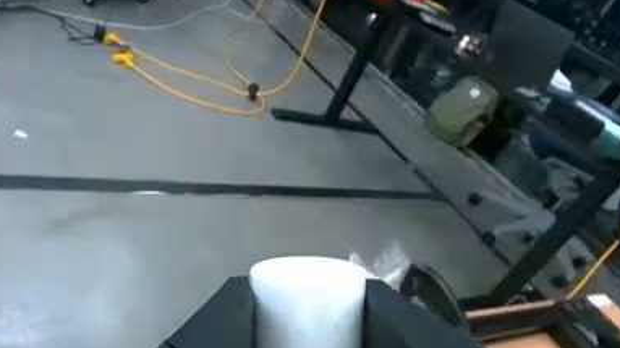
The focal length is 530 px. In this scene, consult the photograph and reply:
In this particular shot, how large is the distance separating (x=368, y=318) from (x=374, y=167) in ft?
9.278

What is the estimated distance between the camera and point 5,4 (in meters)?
2.529

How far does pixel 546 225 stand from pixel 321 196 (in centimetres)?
130.6

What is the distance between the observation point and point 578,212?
6.611 feet

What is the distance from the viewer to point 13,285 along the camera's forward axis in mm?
1271

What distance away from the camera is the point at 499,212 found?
305.8 centimetres

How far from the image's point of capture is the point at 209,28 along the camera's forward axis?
3537 millimetres

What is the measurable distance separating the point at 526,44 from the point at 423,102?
1.985m

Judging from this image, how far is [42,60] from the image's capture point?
7.410ft

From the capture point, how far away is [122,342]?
50.69 inches

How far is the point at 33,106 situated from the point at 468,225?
7.049ft

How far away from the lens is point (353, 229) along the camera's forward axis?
7.438 ft

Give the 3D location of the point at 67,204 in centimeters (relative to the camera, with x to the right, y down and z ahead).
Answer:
(-77.9, 9.7, 160.2)

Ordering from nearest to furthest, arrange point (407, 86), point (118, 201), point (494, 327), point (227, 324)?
point (227, 324), point (494, 327), point (118, 201), point (407, 86)

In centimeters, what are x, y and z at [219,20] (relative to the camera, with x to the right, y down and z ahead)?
(-65.3, -108.6, 374.7)

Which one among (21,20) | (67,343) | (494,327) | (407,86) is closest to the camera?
(494,327)

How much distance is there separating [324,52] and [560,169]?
6.508 feet

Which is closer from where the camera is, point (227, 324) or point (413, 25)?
point (227, 324)

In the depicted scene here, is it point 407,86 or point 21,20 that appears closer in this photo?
point 21,20

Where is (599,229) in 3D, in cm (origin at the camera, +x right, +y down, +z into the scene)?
(138.4, 27.1, 265.5)

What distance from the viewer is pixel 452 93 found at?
3.686m

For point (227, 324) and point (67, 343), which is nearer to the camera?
point (227, 324)

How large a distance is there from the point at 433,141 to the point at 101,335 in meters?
2.757
